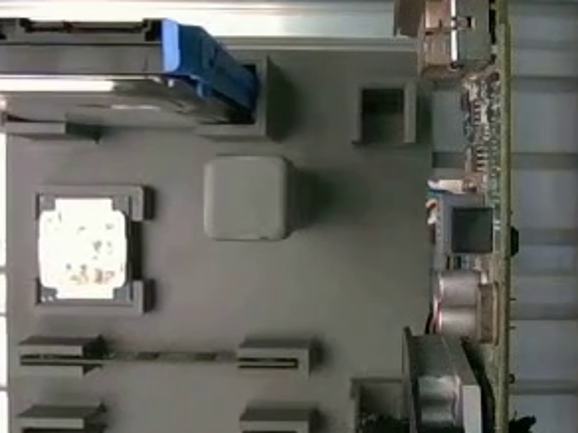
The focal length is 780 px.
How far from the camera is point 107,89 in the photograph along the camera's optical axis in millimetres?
267

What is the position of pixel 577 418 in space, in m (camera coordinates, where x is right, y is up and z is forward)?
(0.149, -0.105, 0.387)

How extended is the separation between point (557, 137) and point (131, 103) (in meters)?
0.212

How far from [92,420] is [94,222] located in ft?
0.326

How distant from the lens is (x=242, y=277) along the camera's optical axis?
407 millimetres

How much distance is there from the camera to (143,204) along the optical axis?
15.82 inches

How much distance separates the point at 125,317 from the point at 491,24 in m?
0.319

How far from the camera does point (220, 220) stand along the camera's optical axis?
26.5 centimetres

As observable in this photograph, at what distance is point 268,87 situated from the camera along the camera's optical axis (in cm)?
37.0

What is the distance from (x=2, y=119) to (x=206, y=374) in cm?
15.6

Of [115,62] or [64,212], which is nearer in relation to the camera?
[115,62]

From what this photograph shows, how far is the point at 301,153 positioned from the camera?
40.1cm

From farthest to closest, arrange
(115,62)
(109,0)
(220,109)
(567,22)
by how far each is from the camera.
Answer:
(109,0), (567,22), (220,109), (115,62)

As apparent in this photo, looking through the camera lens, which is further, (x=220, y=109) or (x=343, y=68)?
(x=343, y=68)

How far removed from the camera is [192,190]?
40.9 cm

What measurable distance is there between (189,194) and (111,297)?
0.063 metres

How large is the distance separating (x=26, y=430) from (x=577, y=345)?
0.278m

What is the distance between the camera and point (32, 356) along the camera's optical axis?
39.7 centimetres

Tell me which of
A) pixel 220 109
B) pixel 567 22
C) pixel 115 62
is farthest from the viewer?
pixel 567 22

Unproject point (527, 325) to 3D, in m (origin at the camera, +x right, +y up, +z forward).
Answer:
(0.123, -0.056, 0.391)

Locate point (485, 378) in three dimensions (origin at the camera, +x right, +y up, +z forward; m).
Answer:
(0.034, -0.028, 0.133)

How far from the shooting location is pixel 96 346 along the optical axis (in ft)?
1.336
